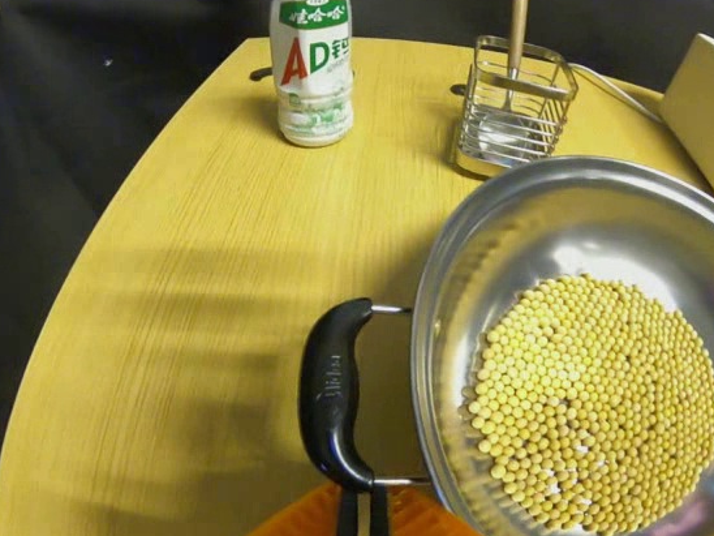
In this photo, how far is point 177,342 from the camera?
220 millimetres

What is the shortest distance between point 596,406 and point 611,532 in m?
0.083

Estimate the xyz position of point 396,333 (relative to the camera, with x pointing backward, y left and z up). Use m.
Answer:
(-0.228, -0.022, -0.040)

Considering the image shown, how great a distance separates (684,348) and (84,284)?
1.317 ft

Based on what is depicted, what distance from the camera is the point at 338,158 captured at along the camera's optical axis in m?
0.332

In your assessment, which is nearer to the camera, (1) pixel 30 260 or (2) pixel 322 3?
(2) pixel 322 3

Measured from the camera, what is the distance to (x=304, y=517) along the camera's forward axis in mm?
104

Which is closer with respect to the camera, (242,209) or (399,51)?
(242,209)

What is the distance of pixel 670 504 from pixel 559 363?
12.4cm

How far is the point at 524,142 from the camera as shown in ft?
0.960

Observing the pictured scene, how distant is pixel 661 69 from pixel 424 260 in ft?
2.423

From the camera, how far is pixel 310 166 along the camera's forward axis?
12.75 inches

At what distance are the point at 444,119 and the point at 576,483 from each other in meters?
0.357

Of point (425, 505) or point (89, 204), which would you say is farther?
point (89, 204)

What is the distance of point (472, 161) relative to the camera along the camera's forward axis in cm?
31.0

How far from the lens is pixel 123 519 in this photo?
0.495 ft

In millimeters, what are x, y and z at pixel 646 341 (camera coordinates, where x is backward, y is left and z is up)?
(-216, -182, -49)

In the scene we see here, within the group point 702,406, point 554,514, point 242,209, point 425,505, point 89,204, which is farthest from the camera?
point 89,204

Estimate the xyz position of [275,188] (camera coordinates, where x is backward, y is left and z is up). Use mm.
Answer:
(-305, 60, 67)

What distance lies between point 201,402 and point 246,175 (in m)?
0.197

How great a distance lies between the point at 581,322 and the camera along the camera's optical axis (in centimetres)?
22.5

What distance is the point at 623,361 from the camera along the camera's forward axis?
0.686ft

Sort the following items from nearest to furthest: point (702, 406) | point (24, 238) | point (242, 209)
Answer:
point (702, 406) → point (242, 209) → point (24, 238)
